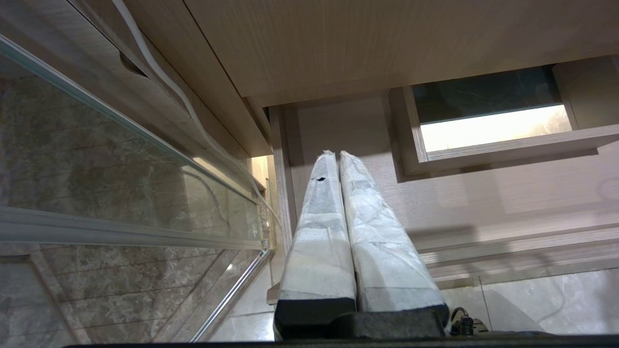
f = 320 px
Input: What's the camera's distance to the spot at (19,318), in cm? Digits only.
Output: 81.0
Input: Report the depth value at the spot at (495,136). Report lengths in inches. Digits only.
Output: 28.3
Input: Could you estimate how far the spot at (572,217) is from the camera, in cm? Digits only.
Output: 63.6
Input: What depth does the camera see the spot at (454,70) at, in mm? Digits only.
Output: 501
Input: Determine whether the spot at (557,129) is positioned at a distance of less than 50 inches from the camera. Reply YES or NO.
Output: YES
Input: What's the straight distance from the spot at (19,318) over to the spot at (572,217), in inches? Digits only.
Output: 52.0
